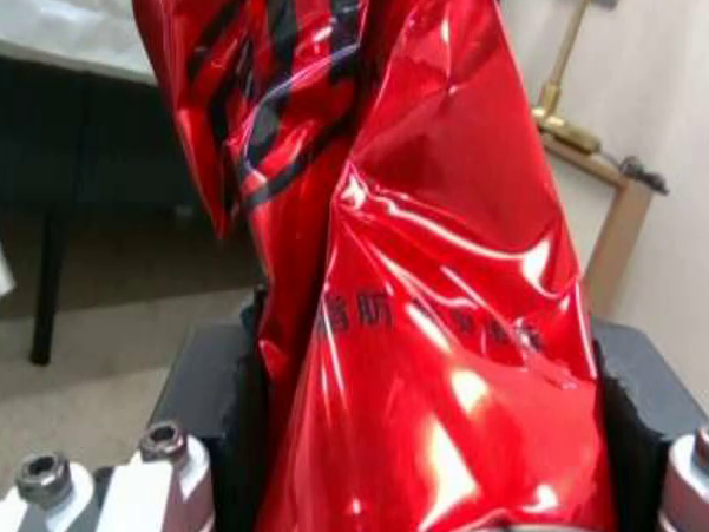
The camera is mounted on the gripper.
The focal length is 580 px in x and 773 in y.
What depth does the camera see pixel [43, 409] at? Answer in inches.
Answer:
It's 28.5 in away.
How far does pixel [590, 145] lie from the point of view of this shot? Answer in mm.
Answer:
It's roughly 1037 mm from the lens.
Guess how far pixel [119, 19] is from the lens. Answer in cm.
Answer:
About 62.5 cm from the camera.
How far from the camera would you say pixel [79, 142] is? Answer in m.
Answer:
It's about 0.685 m away.
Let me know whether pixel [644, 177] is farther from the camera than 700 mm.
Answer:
yep
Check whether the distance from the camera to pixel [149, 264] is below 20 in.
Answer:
nope
